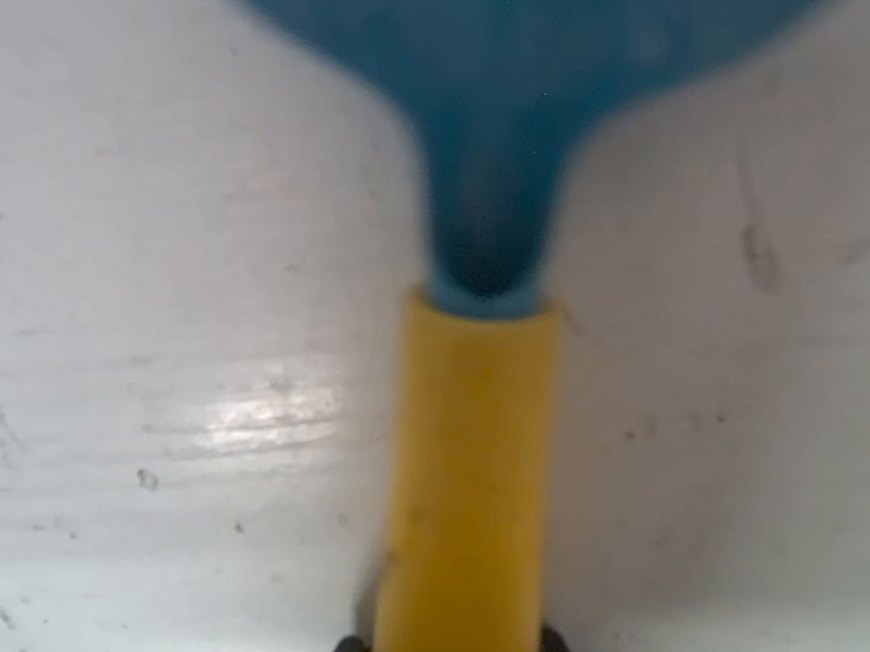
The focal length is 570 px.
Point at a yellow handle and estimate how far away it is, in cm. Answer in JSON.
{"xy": [459, 587], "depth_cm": 7.3}
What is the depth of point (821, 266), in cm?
6.6
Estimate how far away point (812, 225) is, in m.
0.07
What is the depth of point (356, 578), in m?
0.09
